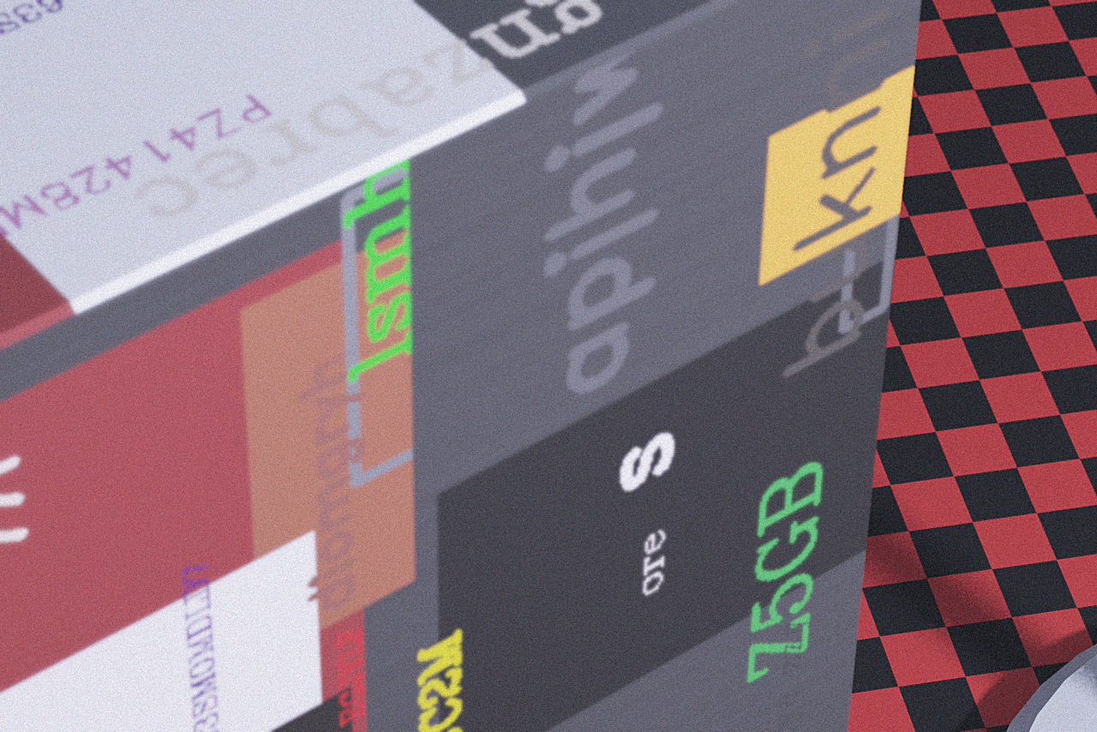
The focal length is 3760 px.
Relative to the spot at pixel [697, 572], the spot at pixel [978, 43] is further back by 49 centimetres.
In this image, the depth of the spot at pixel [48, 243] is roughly 33 centimetres.
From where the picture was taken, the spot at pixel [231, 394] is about 34 centimetres away.
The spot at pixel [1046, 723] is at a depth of 71 centimetres.
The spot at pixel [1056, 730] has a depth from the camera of 71 centimetres.
